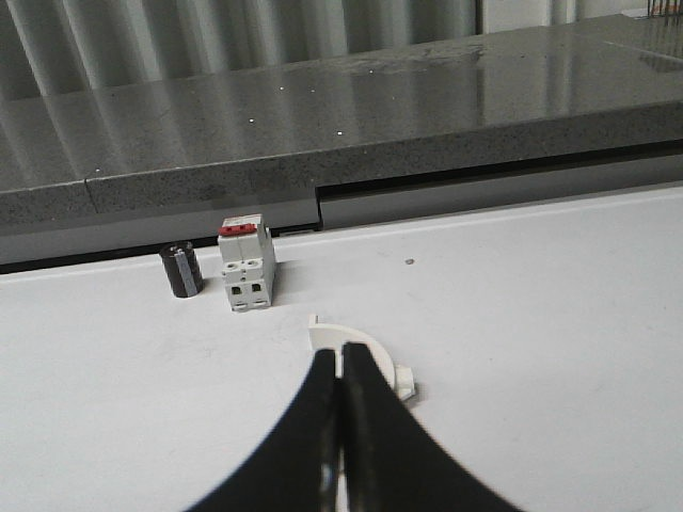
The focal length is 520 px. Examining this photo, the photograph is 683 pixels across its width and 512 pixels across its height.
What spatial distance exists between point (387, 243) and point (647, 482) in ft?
1.011

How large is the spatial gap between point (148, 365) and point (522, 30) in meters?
0.943

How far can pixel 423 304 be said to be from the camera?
43.7 cm

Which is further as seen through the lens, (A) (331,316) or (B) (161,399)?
(A) (331,316)

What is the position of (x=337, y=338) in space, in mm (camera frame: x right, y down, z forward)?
(0, 71, 391)

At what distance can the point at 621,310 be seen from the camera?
0.396 meters

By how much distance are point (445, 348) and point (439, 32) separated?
88.3 centimetres

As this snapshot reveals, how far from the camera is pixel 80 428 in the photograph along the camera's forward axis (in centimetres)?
36.3

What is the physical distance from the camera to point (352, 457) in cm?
9.1

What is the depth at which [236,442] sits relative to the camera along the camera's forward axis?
1.098ft

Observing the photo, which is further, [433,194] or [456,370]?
[433,194]

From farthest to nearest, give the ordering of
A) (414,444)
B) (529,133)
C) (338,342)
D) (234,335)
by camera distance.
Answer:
(529,133) → (234,335) → (338,342) → (414,444)

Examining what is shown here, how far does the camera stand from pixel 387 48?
3.630 feet

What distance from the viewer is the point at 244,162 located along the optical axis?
528mm

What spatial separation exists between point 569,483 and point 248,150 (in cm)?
41.7

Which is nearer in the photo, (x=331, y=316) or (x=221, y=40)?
(x=331, y=316)

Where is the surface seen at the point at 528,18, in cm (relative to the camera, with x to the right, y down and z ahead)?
(38.1, -45.0, 105.9)

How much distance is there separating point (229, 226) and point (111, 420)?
17.6 cm

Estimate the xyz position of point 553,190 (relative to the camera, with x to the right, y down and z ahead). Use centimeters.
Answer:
(23.2, -5.7, 57.0)

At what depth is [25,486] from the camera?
1.065ft

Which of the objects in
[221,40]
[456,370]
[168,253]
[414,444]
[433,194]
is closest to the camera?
[414,444]

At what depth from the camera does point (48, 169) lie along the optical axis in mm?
583

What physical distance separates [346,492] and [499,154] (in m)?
0.482
